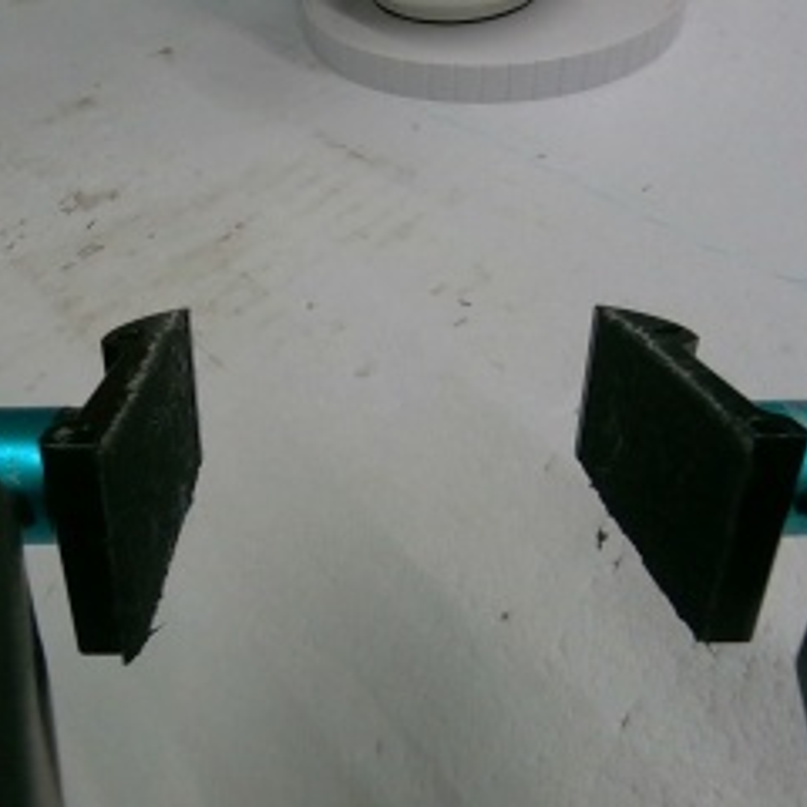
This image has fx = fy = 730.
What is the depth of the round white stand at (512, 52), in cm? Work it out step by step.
True span: about 13.9 cm
Edges: (317, 52), (660, 52)
Span in pixels = 660 - 317 = 343 px
Depth = focal length * true span / span in pixels = 730 * 13.9 / 343 = 29.6 cm
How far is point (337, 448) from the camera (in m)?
0.183
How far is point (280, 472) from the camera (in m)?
0.180
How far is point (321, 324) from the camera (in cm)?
21.2
